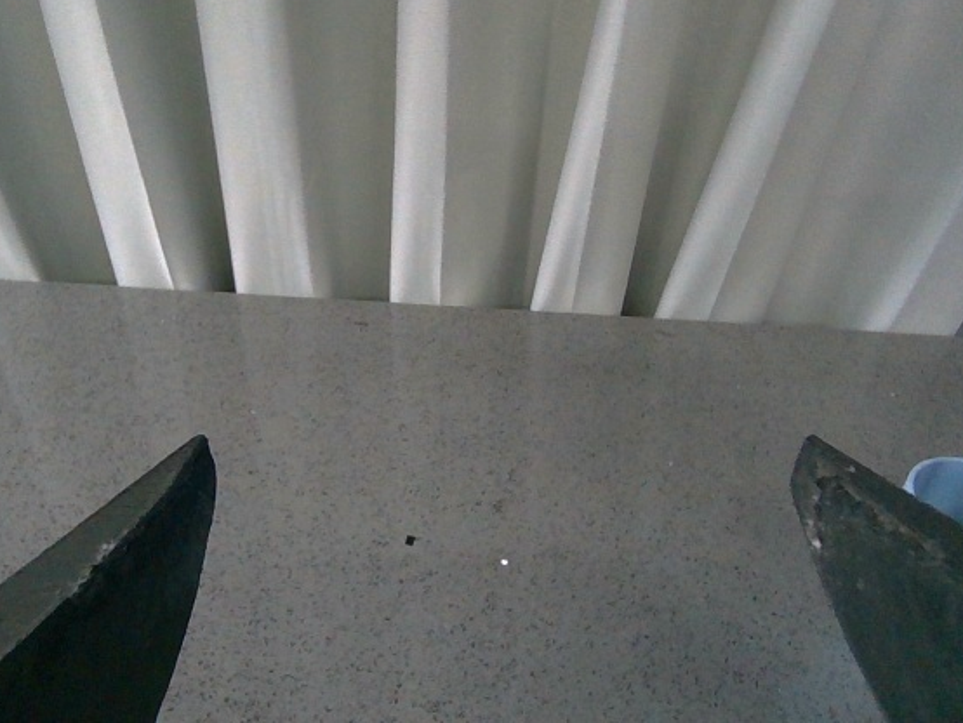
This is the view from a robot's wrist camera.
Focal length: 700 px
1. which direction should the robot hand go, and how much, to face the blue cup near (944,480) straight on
Right 25.9 cm; down 18.4 cm
